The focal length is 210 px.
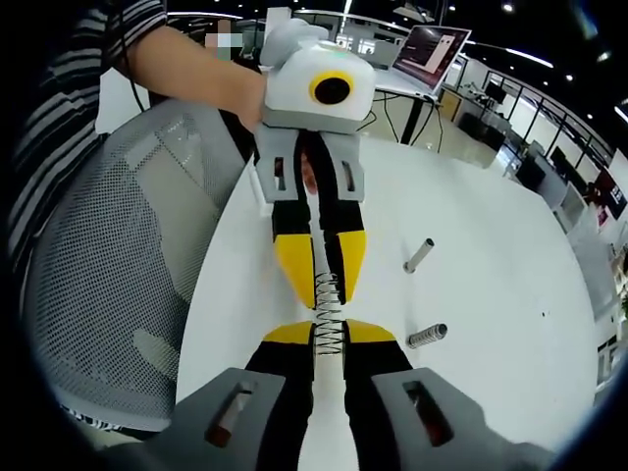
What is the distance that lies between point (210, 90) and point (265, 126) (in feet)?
0.331

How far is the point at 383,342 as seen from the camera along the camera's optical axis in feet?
0.261

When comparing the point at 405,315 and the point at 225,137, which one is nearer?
the point at 405,315

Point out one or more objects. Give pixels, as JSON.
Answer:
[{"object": "spring", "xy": [329, 309]}, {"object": "grey mesh chair", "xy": [109, 246]}]

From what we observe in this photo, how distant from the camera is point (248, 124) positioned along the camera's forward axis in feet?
0.546

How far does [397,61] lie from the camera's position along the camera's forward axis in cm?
53.6

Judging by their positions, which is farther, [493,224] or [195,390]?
[493,224]

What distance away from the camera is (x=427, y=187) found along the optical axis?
1.229ft

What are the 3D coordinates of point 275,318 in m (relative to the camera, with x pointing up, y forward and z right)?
(-0.087, 0.194, -0.047)

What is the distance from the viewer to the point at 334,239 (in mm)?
137

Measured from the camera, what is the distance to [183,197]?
23.1cm

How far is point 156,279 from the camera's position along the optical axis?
0.175 meters

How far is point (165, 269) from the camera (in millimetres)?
192

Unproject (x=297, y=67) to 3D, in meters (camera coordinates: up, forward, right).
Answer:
(0.098, 0.094, -0.014)

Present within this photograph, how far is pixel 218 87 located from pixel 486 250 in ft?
1.500

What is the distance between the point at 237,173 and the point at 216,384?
1.136ft

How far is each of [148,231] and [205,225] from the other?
9.2 centimetres

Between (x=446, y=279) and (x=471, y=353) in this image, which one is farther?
(x=446, y=279)
